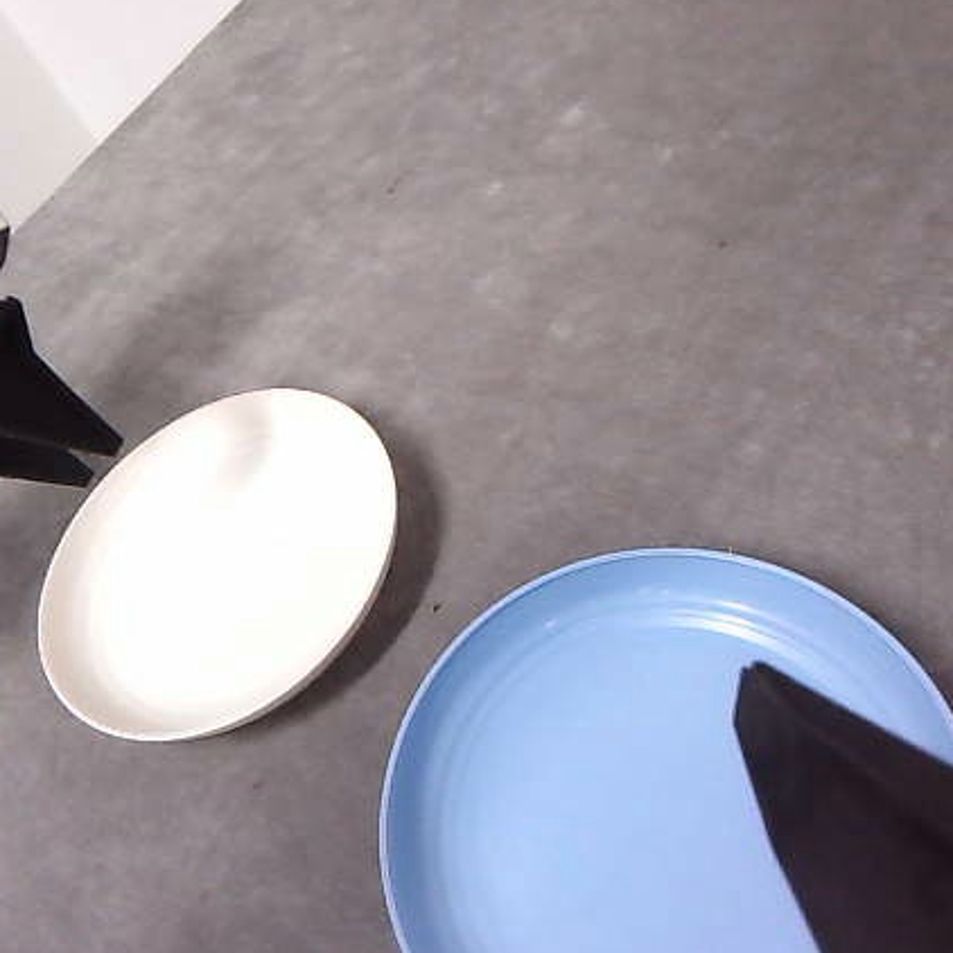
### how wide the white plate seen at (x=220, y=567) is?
19.4 cm

